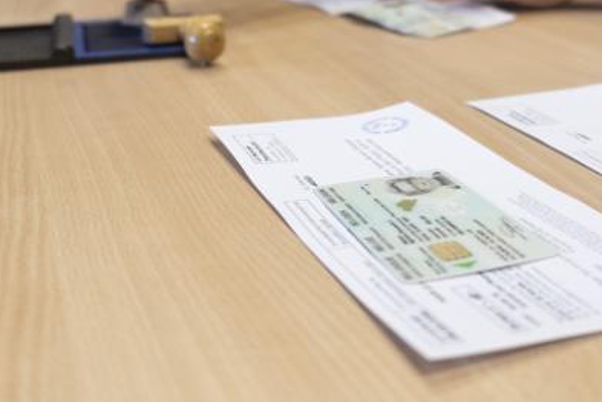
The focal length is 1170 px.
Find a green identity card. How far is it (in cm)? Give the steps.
Pixel: (432, 226)
Edges: (316, 192), (555, 253)
Apparent span = √((555 − 316)² + (253 − 192)²) = 247 px
Real span ≈ 9.1 cm
Distance = focal length × real span ÷ apparent span = 1170 × 9.1 ÷ 247 = 43.1 cm
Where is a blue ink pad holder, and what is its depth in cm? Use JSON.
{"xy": [31, 48], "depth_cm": 62.0}
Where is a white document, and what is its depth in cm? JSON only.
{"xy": [469, 301], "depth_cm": 39.4}
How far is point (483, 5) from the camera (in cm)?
72.1
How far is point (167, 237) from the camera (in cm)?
42.9
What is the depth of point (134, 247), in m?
0.423
